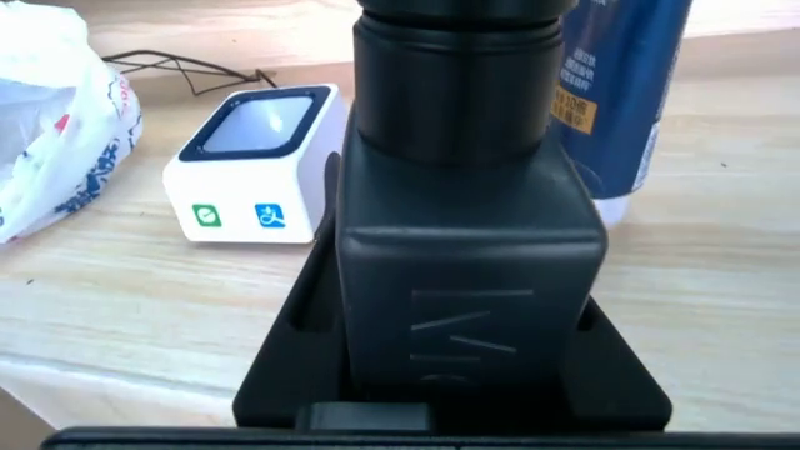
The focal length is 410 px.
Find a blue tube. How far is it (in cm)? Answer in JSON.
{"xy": [623, 33], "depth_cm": 16.6}
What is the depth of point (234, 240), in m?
0.261
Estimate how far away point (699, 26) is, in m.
0.430
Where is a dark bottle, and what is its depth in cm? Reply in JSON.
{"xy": [470, 231], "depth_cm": 5.6}
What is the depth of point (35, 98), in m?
0.333
